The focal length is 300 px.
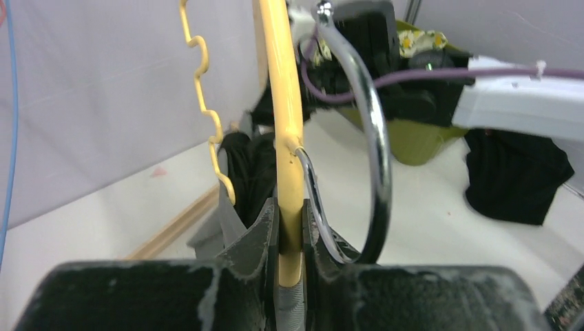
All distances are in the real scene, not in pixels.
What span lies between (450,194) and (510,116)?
0.403 m

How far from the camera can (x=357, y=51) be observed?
31.4 centimetres

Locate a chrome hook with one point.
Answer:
(377, 145)

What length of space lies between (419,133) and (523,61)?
353 mm

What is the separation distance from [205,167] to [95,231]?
0.253m

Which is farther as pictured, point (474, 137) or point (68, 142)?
point (474, 137)

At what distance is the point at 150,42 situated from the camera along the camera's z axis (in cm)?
52.7

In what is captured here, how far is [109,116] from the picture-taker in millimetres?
569

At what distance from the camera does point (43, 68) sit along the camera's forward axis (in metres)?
0.462

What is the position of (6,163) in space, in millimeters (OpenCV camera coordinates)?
(-510, -6, 518)

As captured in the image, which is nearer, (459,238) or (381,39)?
(381,39)

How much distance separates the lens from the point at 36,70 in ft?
1.505

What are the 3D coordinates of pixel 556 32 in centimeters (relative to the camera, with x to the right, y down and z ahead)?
(55.4, -28.7, 63.0)

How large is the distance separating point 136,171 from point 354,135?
1.753 feet

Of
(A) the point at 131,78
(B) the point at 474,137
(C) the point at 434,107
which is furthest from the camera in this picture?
(B) the point at 474,137

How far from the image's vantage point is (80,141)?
1.866ft

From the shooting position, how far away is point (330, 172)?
0.694 metres

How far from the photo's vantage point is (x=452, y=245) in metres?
0.584
